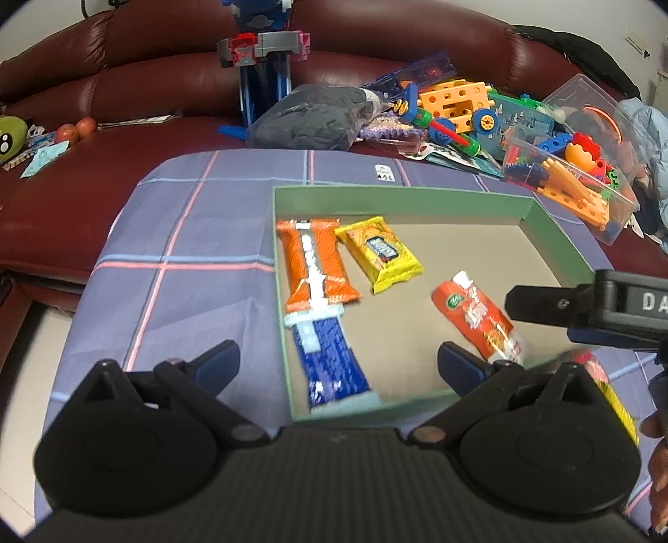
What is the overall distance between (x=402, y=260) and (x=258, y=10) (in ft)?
1.960

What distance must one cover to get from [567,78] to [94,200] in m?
1.409

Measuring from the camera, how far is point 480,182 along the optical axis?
0.517m

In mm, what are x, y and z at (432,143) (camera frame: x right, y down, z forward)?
(227, -293, 668)

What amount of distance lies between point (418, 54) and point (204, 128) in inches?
25.79

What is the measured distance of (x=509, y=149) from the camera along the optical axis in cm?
62.7

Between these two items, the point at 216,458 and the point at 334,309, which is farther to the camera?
the point at 334,309

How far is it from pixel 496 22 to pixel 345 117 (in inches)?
29.94

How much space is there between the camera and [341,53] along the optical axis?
77.2cm

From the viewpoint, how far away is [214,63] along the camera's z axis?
721 millimetres

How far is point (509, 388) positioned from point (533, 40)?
1189 mm

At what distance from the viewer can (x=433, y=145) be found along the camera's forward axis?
25.50 inches

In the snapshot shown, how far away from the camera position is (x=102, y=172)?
21.10 inches

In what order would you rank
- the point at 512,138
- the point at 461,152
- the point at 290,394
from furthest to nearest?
the point at 461,152
the point at 512,138
the point at 290,394

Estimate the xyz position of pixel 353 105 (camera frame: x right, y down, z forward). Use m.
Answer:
(0.034, -0.321, 0.559)

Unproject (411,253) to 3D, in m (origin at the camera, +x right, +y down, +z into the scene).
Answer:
(0.078, -0.014, 0.317)

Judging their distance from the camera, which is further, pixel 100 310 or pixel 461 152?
pixel 461 152

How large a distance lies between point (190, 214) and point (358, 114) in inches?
15.75

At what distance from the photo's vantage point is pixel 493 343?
0.846 ft

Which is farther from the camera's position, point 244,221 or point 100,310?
point 244,221

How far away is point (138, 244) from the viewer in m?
0.313

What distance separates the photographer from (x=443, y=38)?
703 mm

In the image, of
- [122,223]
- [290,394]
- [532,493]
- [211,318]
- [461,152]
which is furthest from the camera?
[461,152]
